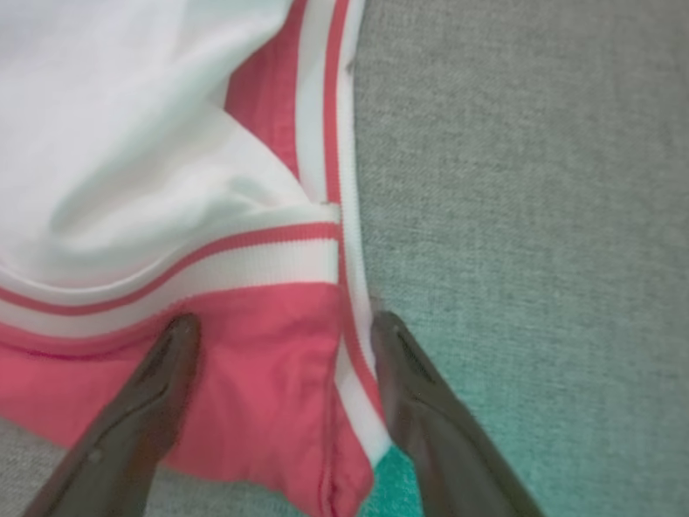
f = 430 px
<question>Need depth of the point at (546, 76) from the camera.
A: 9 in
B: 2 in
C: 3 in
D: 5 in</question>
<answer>D</answer>
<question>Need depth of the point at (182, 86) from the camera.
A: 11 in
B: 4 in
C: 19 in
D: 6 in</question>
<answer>B</answer>
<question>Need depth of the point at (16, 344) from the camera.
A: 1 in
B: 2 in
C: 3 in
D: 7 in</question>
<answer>C</answer>
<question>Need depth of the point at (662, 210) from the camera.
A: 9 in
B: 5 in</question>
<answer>B</answer>
